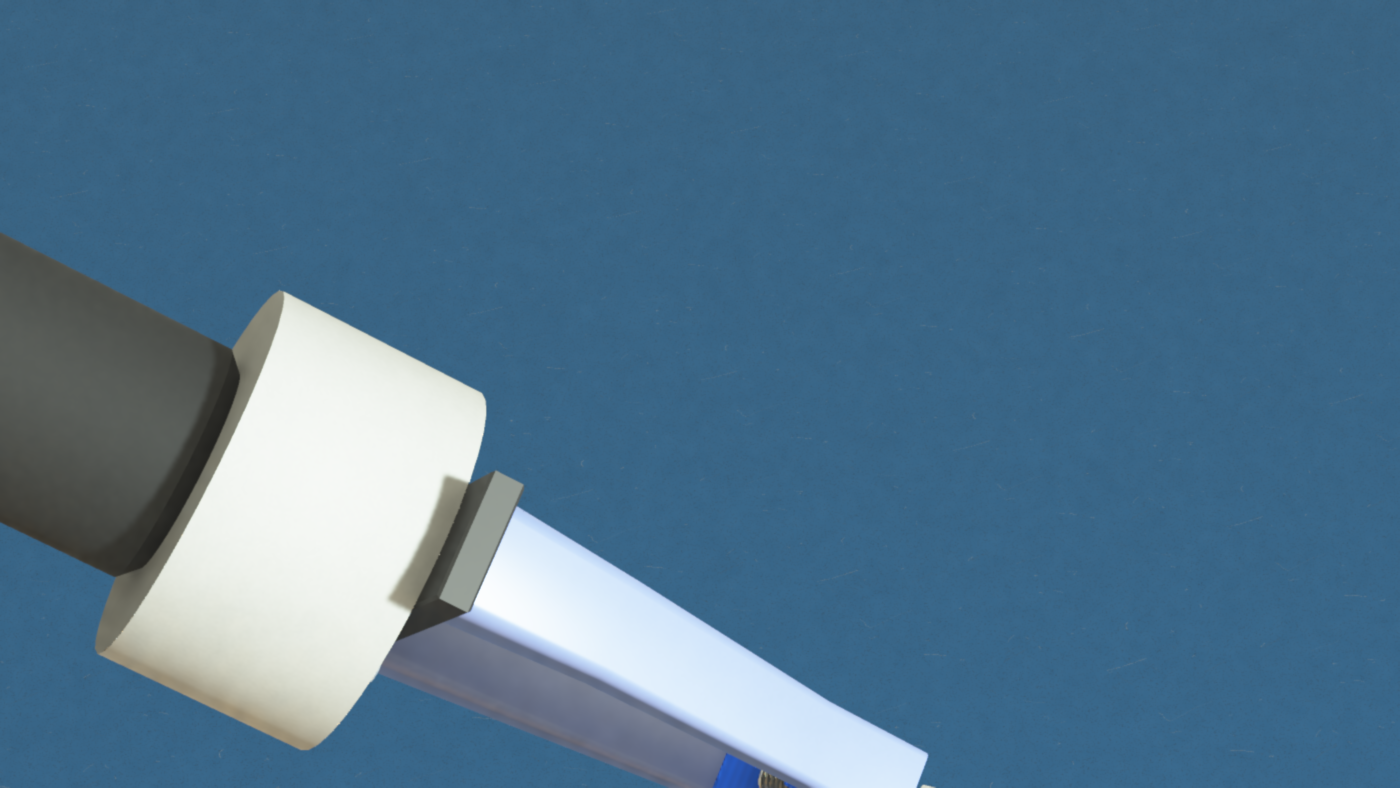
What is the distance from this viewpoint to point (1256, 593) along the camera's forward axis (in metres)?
2.525

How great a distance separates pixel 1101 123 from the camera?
3.385 m

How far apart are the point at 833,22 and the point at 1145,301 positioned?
78.3cm

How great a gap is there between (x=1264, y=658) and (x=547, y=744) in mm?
578

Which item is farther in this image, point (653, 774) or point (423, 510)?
point (653, 774)

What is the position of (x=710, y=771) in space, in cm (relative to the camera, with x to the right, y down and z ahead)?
(0.2, 6.8, 55.3)

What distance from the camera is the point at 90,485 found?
48.7 cm

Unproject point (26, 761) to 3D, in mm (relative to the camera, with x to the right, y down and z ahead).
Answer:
(-502, 274, 2292)

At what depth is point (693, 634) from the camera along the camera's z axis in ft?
1.650

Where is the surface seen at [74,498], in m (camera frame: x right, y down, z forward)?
(-0.099, 0.017, 0.488)

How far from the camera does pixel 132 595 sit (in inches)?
19.64

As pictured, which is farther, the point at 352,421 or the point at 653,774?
the point at 653,774

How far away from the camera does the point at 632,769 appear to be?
0.553m

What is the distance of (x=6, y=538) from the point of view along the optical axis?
2.575 m

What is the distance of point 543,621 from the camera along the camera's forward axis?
1.606 feet

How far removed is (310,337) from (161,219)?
2.686 m

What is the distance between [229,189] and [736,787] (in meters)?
2.708

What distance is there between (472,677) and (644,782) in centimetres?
174.9

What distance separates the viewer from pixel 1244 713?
7.777 ft

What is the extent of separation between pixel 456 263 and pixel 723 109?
0.481 meters
